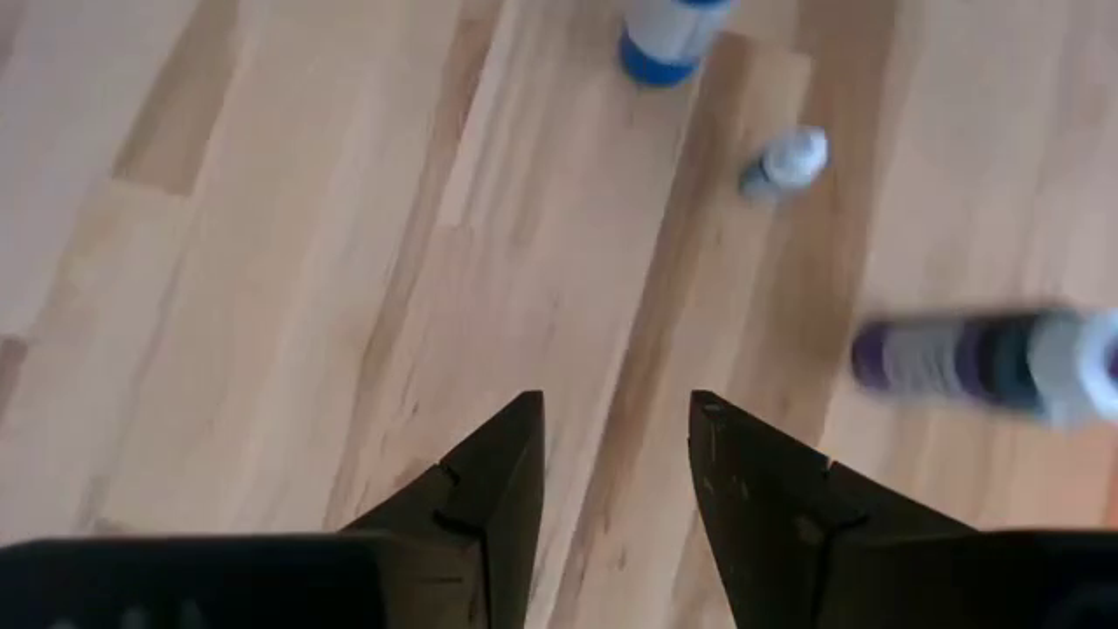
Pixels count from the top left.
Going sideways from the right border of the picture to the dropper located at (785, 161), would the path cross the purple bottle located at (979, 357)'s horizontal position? yes
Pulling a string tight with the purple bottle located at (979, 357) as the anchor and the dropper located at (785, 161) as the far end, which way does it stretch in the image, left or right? left
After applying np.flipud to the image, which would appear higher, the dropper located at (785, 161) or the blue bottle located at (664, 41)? the dropper
